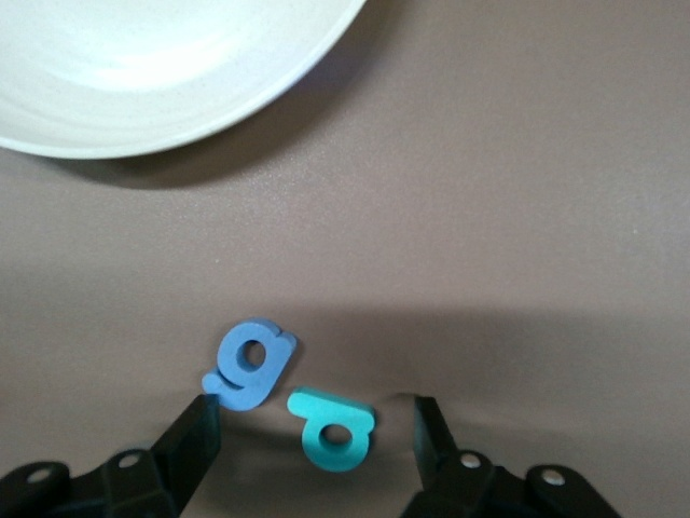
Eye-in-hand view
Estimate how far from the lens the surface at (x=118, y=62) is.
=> 15.3 centimetres or so.
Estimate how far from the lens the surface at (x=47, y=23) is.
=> 15.4 centimetres or so.
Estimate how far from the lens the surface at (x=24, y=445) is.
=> 15.7 centimetres or so.
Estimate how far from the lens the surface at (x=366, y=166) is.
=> 15.4 centimetres or so.
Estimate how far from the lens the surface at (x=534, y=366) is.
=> 15.3 centimetres or so.
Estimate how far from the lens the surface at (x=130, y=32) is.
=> 15.4 centimetres or so.
